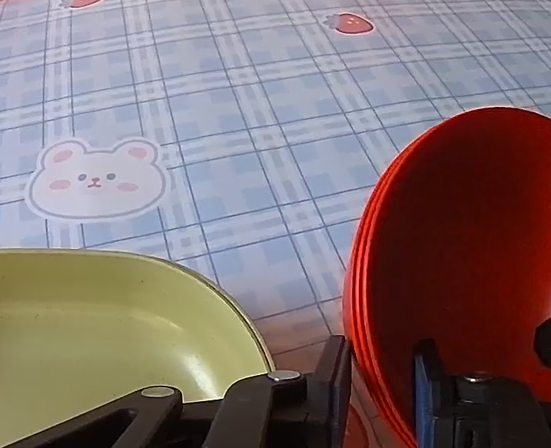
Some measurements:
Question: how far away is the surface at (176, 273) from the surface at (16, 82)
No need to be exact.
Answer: 18 cm.

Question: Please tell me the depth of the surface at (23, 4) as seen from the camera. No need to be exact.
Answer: 32 cm.

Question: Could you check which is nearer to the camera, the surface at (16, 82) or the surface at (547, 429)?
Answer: The surface at (547, 429).

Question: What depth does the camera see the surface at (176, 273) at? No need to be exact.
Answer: 16 cm.

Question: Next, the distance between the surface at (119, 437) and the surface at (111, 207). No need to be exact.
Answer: 14 cm.

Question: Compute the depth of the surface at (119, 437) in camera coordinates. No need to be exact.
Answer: 8 cm.

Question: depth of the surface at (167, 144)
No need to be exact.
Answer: 24 cm.

